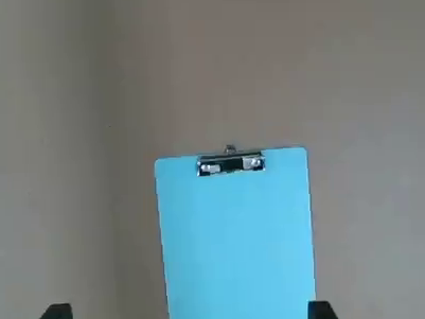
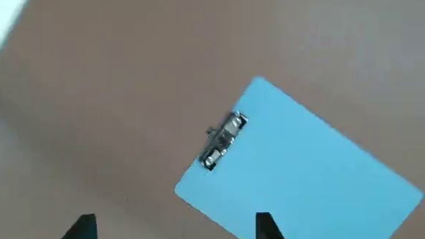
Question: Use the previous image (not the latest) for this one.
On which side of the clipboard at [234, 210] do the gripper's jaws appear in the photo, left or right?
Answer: left

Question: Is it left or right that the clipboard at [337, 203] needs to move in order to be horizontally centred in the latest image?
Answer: left

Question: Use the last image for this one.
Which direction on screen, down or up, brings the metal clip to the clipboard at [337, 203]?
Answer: down

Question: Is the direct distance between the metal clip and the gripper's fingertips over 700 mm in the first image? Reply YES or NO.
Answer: NO

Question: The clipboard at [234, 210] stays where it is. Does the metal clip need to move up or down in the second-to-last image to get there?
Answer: down

